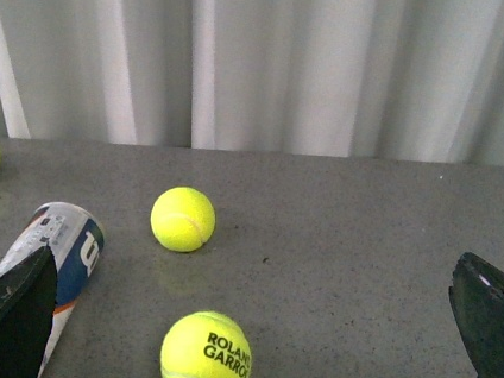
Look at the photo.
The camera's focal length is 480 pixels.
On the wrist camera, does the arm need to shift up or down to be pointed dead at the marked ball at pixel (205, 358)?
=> down
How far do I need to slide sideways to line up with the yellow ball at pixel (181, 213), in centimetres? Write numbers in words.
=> four centimetres left
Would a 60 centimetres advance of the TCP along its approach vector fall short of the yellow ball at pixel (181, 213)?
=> no
